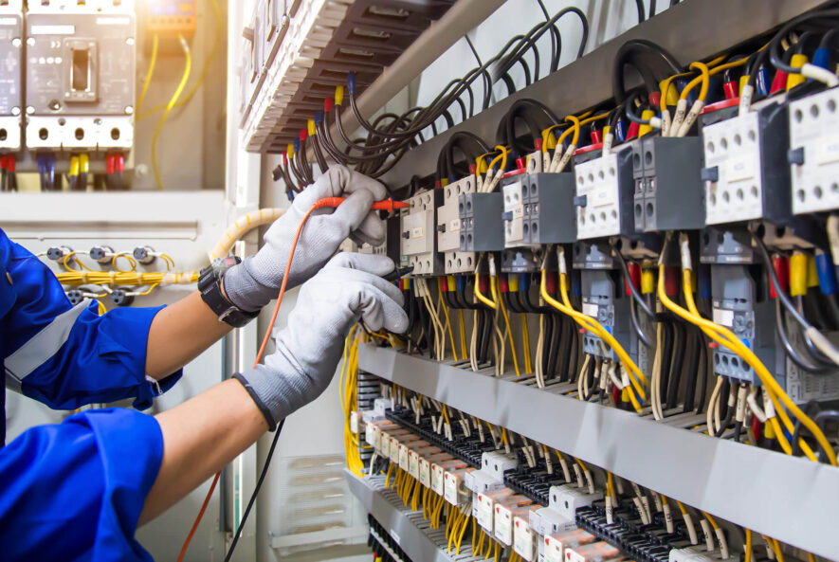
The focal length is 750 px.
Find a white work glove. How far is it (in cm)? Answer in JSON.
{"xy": [323, 331], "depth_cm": 67.1}
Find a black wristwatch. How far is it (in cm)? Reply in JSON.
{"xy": [218, 297], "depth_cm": 85.0}
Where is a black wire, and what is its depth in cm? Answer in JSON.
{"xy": [255, 492], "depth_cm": 80.3}
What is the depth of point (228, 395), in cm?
60.9
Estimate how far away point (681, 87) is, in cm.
59.5
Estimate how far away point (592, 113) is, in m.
0.694
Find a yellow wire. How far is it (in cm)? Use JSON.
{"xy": [753, 363], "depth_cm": 51.2}
